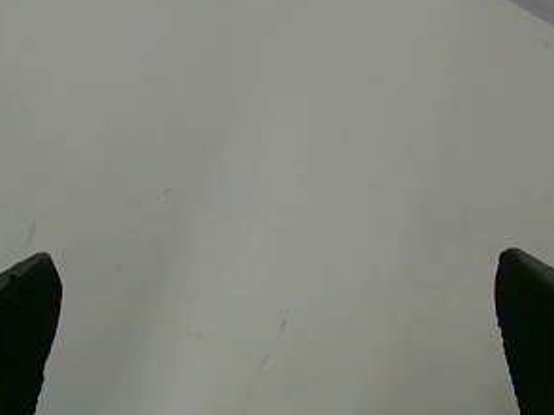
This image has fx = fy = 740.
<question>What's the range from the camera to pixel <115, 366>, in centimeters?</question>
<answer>43.6 cm</answer>
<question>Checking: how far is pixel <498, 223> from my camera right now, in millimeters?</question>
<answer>569 mm</answer>
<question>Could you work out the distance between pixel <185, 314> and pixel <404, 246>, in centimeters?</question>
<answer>16.9 cm</answer>
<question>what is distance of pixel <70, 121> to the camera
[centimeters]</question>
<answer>48.0 cm</answer>
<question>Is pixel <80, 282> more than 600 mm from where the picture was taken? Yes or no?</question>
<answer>No</answer>
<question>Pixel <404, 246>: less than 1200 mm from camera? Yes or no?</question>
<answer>Yes</answer>
